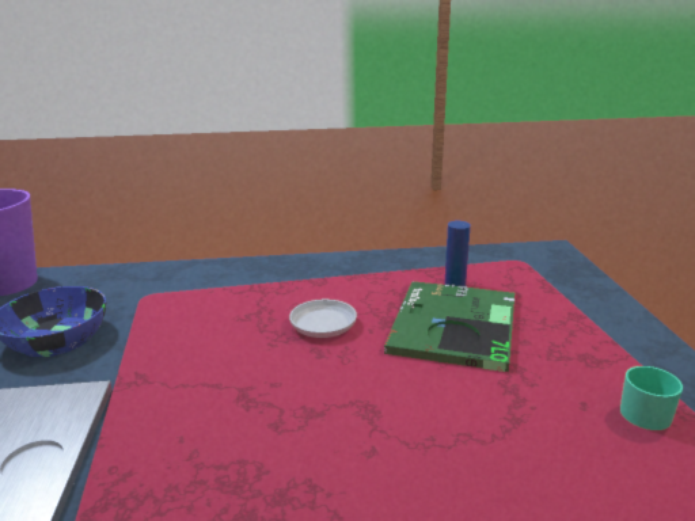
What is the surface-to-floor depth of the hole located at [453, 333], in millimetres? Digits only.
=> 4
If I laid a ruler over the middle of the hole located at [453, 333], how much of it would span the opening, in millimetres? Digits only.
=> 50
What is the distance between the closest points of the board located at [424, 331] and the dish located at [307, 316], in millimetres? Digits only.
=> 37
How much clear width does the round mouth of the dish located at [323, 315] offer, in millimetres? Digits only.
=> 63
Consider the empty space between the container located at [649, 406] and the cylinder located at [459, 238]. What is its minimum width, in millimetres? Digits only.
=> 222
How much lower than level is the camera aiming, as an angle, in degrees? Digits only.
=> 24
